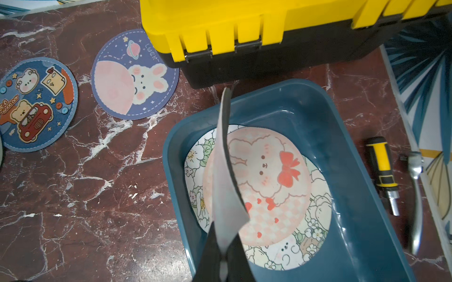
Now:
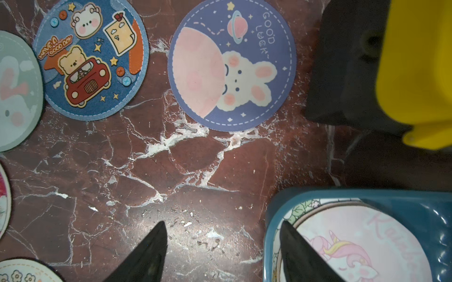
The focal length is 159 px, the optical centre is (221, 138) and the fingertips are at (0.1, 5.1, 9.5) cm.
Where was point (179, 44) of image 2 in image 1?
[97, 73]
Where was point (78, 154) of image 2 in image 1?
[38, 177]
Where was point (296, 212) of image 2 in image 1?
[206, 152]
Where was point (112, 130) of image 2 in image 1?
[61, 149]
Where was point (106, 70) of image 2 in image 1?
[48, 108]
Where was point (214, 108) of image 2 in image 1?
[132, 105]
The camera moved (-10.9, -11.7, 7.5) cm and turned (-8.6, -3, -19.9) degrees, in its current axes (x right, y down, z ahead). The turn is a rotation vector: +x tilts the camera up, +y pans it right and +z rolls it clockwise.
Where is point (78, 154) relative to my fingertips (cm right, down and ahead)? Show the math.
In image 1: (38, 177)
Lens distortion: small
With the camera's turn undone = (38, 177) rotated by (8.6, 3, 19.9) degrees = (57, 92)
Shift in y = 92 - 154 = -62 px
Pixels from centre = 92 - 138 = -46 px
Depth = (focal length * move down - pixels from centre * move ahead) / shift = (159 * (-11.7) - (-46) * 7.5) / (-62) = (-1860.3 - (-345)) / (-62) = -1515.3 / (-62) = 24.4 cm
Right of the camera: about -22.0 cm
Down from the camera: about 2.3 cm
Offset = (right, down, depth) - fingertips = (-22.0, 2.3, 24.4) - (0.1, 5.1, 9.5) = (-22.1, -2.8, 14.9) cm
If I closed now, would that point be between the fingertips? no
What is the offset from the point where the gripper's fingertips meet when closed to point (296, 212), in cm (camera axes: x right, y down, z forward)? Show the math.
In image 1: (206, 152)
Lens distortion: small
With the camera's turn undone = (206, 152) rotated by (8.6, 3, 19.9) degrees = (214, 124)
Shift in y = 124 - 212 = -88 px
Pixels from centre = 124 - 138 = -14 px
Depth = (focal length * move down - pixels from centre * move ahead) / shift = (159 * (-11.7) - (-14) * 7.5) / (-88) = (-1860.3 - (-105)) / (-88) = -1755.3 / (-88) = 19.9 cm
Right of the camera: about 9.4 cm
Down from the camera: about 8.7 cm
Offset = (right, down, depth) - fingertips = (9.4, 8.7, 19.9) - (0.1, 5.1, 9.5) = (9.3, 3.6, 10.4) cm
If I closed now, would that point be between the fingertips? no
